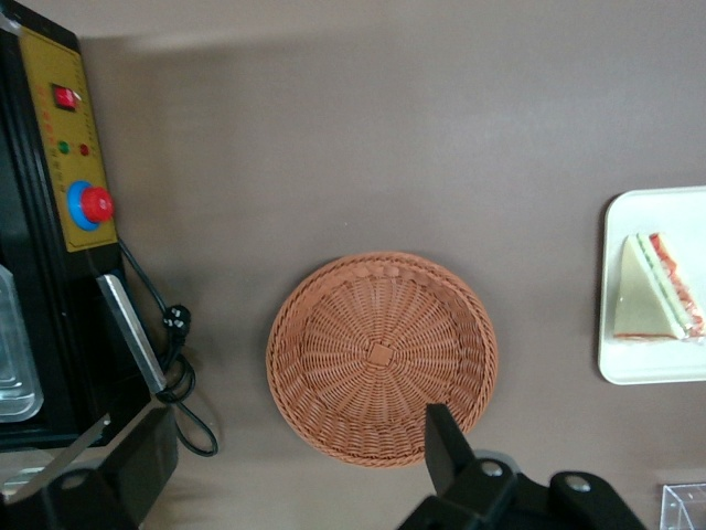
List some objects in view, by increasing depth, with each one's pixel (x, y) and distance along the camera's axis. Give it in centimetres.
1. clear plastic container: [21, 395]; 47.7 cm
2. sandwich: [654, 301]; 50.8 cm
3. white square plate: [680, 213]; 55.1 cm
4. round wicker basket: [357, 353]; 58.4 cm

